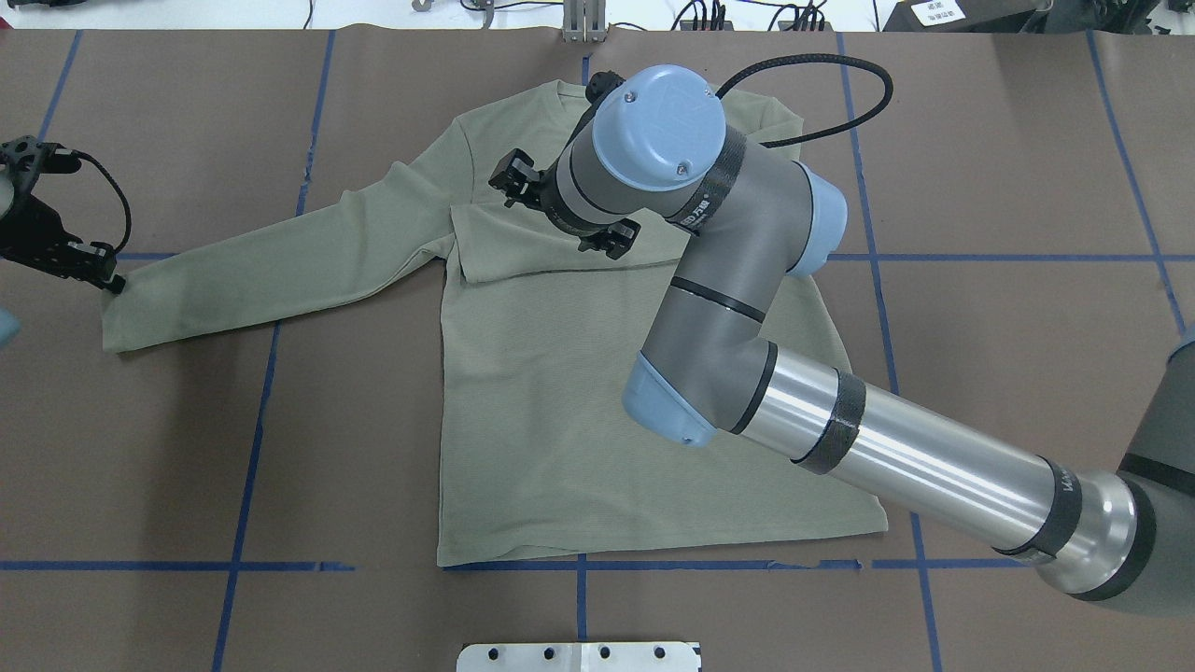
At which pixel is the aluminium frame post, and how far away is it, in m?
(583, 21), 0.987 m
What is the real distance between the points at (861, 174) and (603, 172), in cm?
63.9
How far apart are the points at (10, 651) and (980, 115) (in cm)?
142.0
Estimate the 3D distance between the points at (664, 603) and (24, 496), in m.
0.762
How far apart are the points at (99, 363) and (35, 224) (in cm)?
19.2
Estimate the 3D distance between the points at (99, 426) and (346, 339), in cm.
31.1
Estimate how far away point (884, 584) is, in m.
0.755
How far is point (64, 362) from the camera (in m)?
0.831
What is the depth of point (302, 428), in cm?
81.3
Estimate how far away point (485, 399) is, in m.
0.826
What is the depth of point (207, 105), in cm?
98.3
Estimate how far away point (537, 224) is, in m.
0.914
